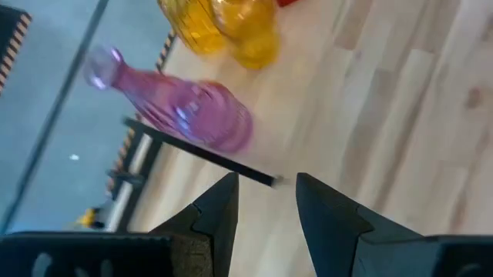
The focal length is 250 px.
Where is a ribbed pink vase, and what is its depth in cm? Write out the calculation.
Pixel: (168, 108)
Edge pixels: (85, 72), (252, 128)
Size in the image = sqrt((252 - 85)^2 + (128 - 72)^2) = 176 px
Actual size ≈ 17.4 cm
Distance = focal length * actual size / size in the image = 250 * 17.4 / 176 = 24.7 cm
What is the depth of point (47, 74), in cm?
170.0
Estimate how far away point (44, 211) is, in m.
1.55
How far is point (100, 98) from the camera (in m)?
1.58
